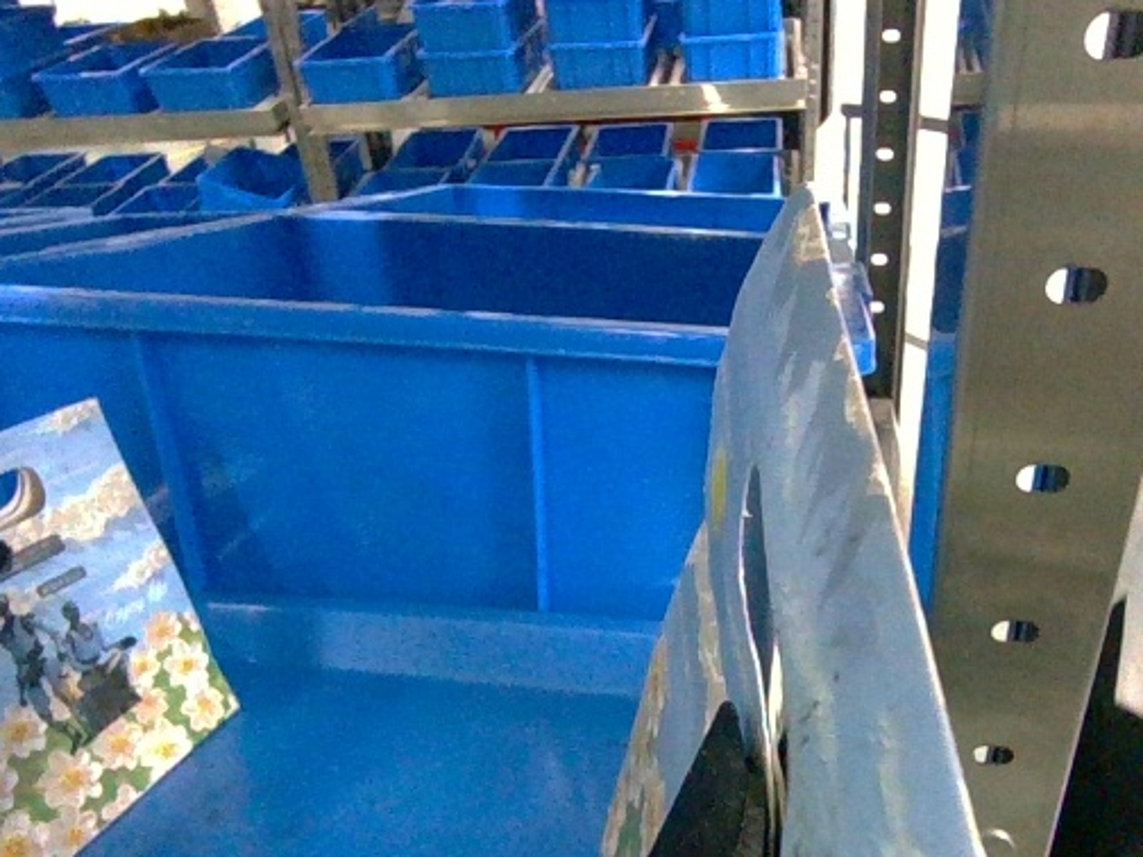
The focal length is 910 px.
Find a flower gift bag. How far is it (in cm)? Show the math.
Pixel: (82, 685)
Opposite edges: (88, 402), (88, 842)
Size in pixels = 842 − 402 = 440 px
True size ≈ 17.3 cm
Distance = focal length × true size ÷ size in pixels = 910 × 17.3 ÷ 440 = 35.8 cm
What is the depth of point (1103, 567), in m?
0.23
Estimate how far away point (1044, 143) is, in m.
0.18
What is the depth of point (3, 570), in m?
0.33
